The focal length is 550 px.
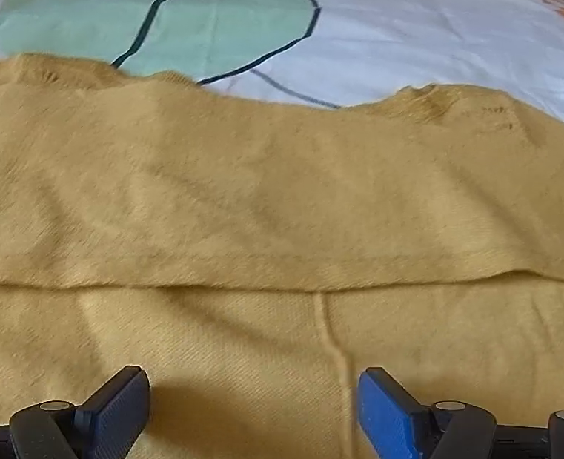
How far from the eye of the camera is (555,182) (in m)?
0.260

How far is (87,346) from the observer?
6.29 inches

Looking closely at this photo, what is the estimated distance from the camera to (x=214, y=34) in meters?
0.316

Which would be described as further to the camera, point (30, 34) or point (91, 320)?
point (30, 34)

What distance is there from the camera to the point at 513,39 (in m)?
0.404

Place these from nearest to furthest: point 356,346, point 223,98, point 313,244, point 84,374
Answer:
point 84,374, point 356,346, point 313,244, point 223,98

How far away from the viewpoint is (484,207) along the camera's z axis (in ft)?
0.753

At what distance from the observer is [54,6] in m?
0.323

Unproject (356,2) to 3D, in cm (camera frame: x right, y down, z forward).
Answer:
(5.7, -17.1, 38.9)

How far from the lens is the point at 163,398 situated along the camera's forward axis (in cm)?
15.2

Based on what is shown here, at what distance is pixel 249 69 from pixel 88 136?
104mm

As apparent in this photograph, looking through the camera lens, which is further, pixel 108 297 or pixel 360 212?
pixel 360 212

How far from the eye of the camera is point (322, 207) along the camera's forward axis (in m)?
0.218

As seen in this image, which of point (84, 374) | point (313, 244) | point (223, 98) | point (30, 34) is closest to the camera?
point (84, 374)

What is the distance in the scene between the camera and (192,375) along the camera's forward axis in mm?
158

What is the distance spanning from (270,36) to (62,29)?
0.127m

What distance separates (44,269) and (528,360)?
0.563 ft

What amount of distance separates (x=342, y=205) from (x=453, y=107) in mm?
117

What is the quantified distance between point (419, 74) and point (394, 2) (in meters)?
0.122

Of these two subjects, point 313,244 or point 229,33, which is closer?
point 313,244

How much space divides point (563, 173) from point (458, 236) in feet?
0.329

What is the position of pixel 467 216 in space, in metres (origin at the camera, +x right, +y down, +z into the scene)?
(0.079, -0.006, 0.226)

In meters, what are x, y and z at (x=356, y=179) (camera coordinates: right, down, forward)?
(0.032, -0.021, 0.233)
